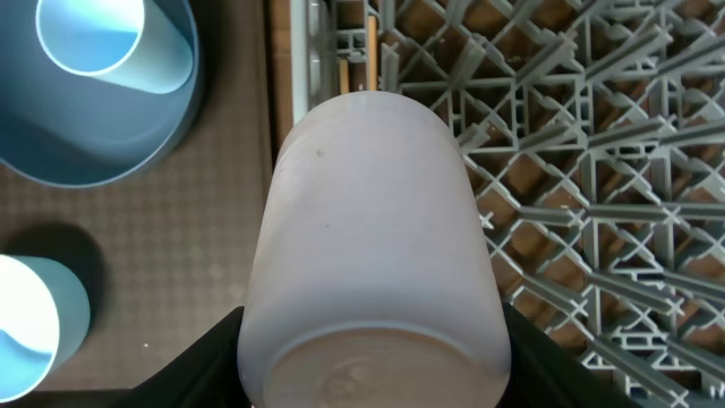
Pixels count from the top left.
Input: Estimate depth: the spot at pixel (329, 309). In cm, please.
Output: 6.6 cm
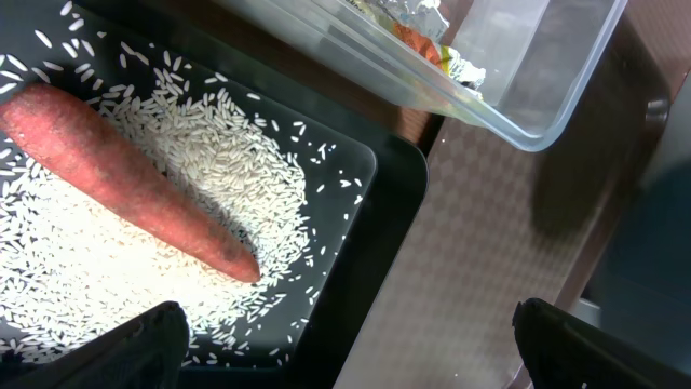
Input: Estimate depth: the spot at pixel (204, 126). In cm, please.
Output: 17.3 cm
